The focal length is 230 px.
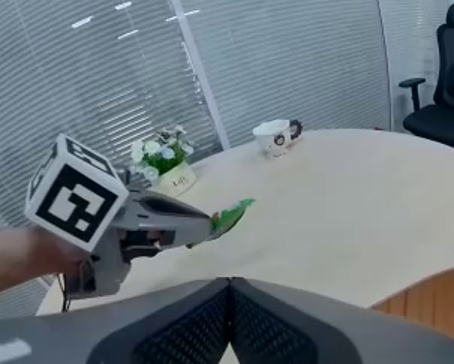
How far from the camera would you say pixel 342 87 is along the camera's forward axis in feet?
3.257

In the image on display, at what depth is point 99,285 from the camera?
0.208m

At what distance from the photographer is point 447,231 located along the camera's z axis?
0.244m

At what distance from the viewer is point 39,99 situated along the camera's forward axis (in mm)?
660

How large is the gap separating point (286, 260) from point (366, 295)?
0.411ft

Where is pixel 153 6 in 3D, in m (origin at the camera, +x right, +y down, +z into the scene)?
(-0.268, -0.614, 0.655)

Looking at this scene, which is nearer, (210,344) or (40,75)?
(210,344)

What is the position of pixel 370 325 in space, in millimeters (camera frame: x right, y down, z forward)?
(47, 49, 61)

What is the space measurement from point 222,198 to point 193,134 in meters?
0.429

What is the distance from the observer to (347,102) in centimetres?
103.5

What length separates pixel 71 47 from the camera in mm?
630

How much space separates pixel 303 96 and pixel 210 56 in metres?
0.454

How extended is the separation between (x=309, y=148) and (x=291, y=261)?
14.50 inches

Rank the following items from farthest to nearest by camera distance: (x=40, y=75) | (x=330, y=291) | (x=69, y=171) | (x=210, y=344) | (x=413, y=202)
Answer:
(x=40, y=75) > (x=413, y=202) > (x=330, y=291) > (x=69, y=171) > (x=210, y=344)

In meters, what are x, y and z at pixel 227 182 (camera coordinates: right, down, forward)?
(0.000, 0.000, 0.601)

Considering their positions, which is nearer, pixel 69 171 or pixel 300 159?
pixel 69 171

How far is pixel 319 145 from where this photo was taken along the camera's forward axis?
58.8 cm

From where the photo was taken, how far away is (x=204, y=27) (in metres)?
0.723

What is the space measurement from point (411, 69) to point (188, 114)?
1438mm

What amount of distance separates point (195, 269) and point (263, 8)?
0.932 metres

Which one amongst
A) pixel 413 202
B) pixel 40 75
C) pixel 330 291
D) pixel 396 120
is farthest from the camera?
pixel 396 120

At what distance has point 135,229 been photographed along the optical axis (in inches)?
8.07

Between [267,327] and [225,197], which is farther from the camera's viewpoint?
[225,197]
